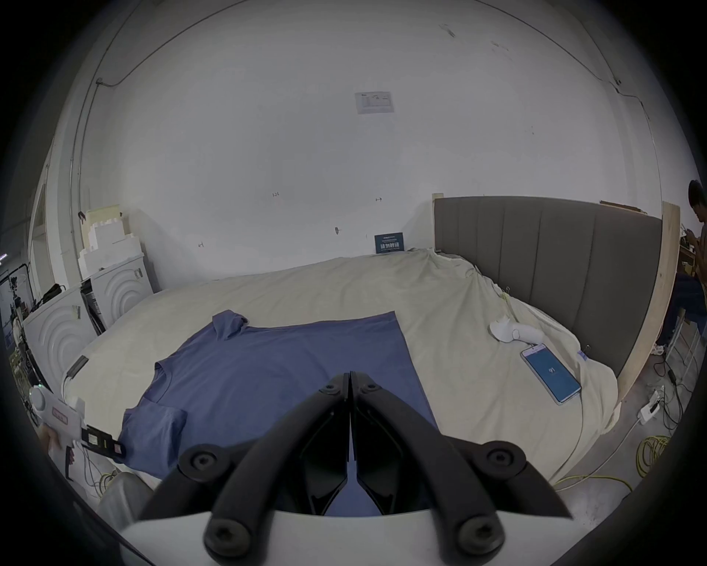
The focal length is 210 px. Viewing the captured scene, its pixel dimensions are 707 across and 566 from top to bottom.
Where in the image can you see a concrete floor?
(598, 498)

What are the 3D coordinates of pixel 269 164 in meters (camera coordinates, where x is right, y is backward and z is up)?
(-0.511, -1.071, 0.723)

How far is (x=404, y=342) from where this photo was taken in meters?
0.45

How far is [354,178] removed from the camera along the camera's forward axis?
3.709 ft

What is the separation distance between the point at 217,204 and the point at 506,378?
5.270 ft

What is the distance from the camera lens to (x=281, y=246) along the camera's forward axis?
4.110ft

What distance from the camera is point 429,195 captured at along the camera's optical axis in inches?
46.12

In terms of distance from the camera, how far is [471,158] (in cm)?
107.6

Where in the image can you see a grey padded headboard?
(547, 268)

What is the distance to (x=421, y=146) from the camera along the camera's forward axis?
1.06m

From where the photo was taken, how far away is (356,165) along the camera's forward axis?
3.616 feet

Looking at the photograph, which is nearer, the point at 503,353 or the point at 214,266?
the point at 503,353

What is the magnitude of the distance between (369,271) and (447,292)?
39.7 cm

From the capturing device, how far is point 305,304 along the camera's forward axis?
0.69 meters

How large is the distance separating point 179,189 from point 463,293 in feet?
5.93

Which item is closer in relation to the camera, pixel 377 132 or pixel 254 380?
pixel 254 380

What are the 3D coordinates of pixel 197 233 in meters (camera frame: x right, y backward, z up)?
(-1.100, -1.186, 0.357)

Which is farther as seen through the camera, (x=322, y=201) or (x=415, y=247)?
(x=415, y=247)

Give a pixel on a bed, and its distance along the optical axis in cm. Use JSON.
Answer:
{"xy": [440, 306], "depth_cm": 54.5}

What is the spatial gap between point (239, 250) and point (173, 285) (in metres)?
0.76
